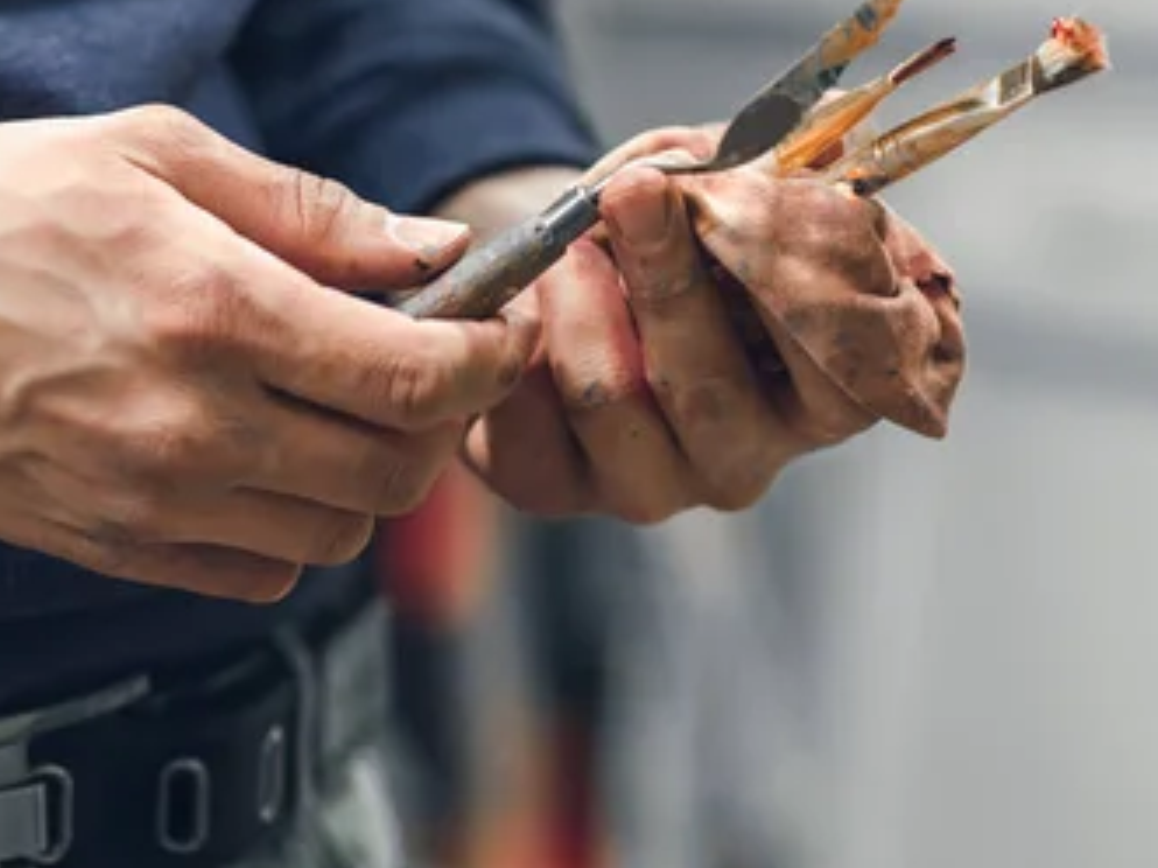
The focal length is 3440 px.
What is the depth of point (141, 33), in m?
0.97
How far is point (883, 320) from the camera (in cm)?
90.5
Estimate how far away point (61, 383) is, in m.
0.82
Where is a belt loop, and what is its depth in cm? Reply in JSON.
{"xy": [302, 715], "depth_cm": 103.7}
